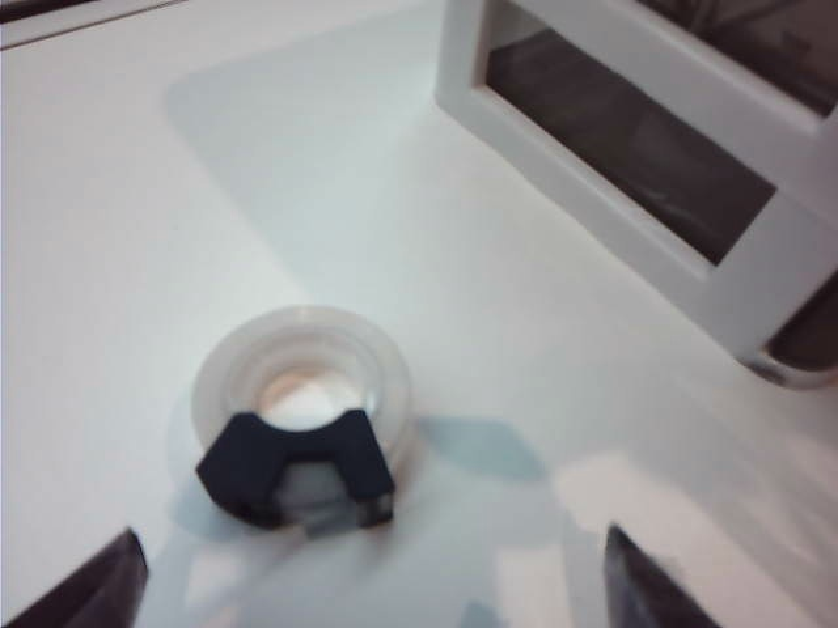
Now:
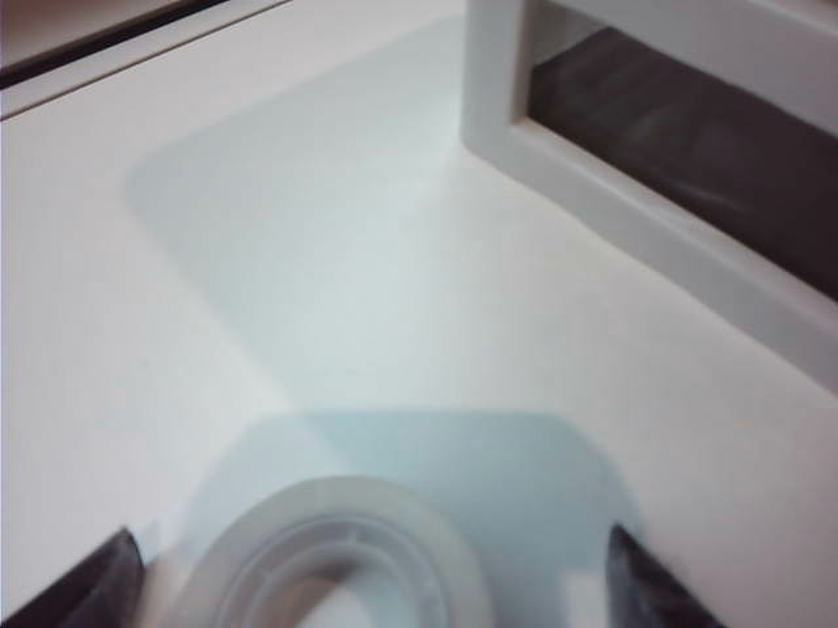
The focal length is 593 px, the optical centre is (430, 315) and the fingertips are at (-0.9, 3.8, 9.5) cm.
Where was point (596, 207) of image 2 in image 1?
[530, 159]
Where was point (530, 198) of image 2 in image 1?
[483, 149]
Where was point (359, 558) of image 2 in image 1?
[326, 360]
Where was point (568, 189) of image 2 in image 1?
[511, 143]
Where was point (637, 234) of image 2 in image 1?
[556, 183]
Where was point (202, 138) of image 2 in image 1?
[219, 73]
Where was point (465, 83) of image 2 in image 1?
[440, 52]
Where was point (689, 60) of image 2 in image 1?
[603, 61]
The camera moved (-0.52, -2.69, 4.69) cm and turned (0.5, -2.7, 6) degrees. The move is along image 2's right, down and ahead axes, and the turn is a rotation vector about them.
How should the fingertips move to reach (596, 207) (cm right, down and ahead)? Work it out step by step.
Same point in image 1: (530, 159)
Lens distortion: small
Without the rotation = (530, 159) rotated by (-0.5, 2.7, -6) degrees = (542, 152)
Parallax in y = 152 - 207 = -55 px
Pixels from centre = 152 - 315 = -163 px
Depth = (focal length * move down - pixels from centre * move ahead) / parallax = (593 * (-2.69) - (-163) * 4.69) / (-55) = (-1595.17 - (-764.47)) / (-55) = -830.7 / (-55) = 15.1 cm
Right of the camera = (x - centre x) * depth / focal length = (596 - 430) * 15.1 / 593 = 4.2 cm
Down from the camera = (y - centre y) * depth / focal length = (207 - 315) * 15.1 / 593 = -2.8 cm
Offset = (right, down, depth) - fingertips = (4.2, -2.8, 15.1) - (-0.9, 3.8, 9.5) = (5.1, -6.6, 5.6) cm
Between the fingers? no
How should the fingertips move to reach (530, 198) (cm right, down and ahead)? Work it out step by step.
Same point in image 1: (483, 149)
Lens distortion: small
Without the rotation = (483, 149) rotated by (-0.5, 2.7, -6) degrees = (494, 148)
Parallax in y = 148 - 198 = -50 px
Pixels from centre = 148 - 315 = -167 px
Depth = (focal length * move down - pixels from centre * move ahead) / parallax = (593 * (-2.69) - (-167) * 4.69) / (-50) = (-1595.17 - (-783.23)) / (-50) = -811.94 / (-50) = 16.2 cm
Right of the camera = (x - centre x) * depth / focal length = (530 - 430) * 16.2 / 593 = 2.7 cm
Down from the camera = (y - centre y) * depth / focal length = (198 - 315) * 16.2 / 593 = -3.2 cm
Offset = (right, down, depth) - fingertips = (2.7, -3.2, 16.2) - (-0.9, 3.8, 9.5) = (3.6, -7.0, 6.7) cm
Between the fingers? no
